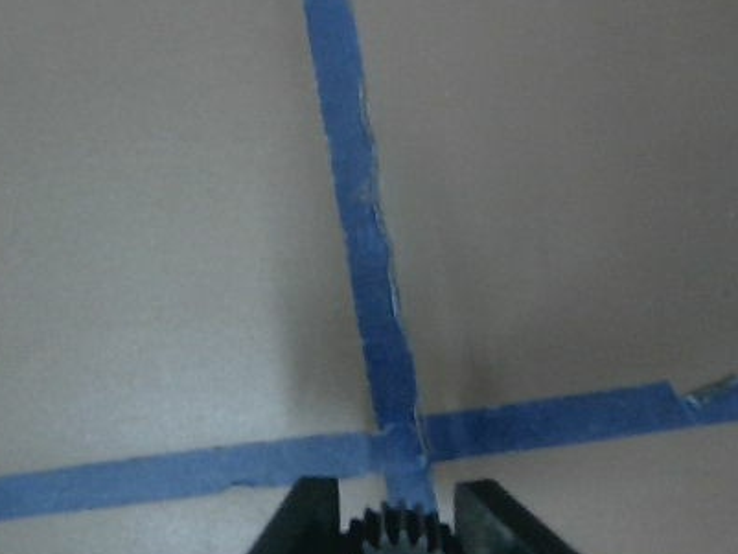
Query: The spot at pixel (x=391, y=455) is how far from the camera?
Result: ~183 mm
Query: Where along the depth axis is the spot at pixel (x=328, y=462), counting from the camera?
Result: ~184 mm
Query: Camera distance of the spot at pixel (x=269, y=484)?
Result: ~186 mm
Query: Where along the depth axis is the spot at pixel (x=549, y=186), counting from the camera?
Result: ~173 mm
Query: How much distance separates the camera from the spot at pixel (x=720, y=41)?
Result: ~167 mm
Query: How far into the scene is the spot at pixel (x=369, y=221), counting from the camera?
Result: ~177 mm
Query: How far off is the spot at pixel (x=503, y=422) from whoever took this picture?
Result: ~180 mm
